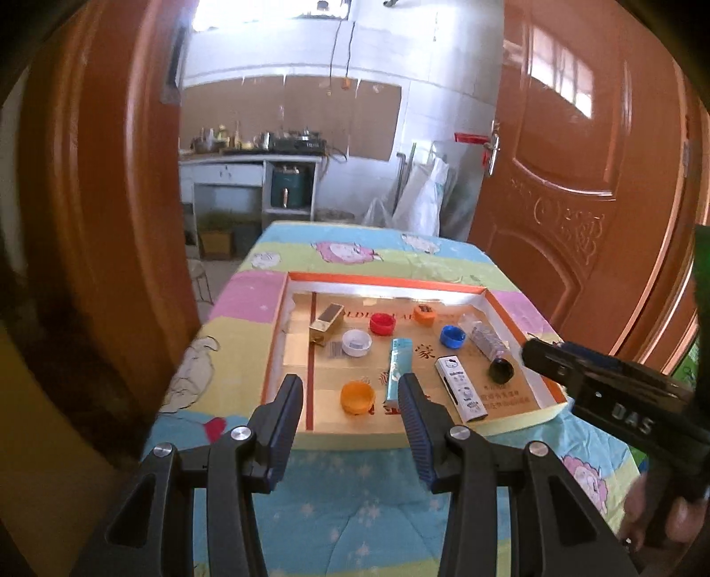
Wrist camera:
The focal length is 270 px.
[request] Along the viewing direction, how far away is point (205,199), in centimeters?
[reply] 163.8 cm
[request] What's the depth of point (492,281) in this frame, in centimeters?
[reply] 50.8 cm
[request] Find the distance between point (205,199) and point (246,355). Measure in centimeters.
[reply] 187.4 cm
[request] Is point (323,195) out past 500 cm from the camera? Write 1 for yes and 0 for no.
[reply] 0
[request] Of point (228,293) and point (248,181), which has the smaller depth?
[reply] point (228,293)
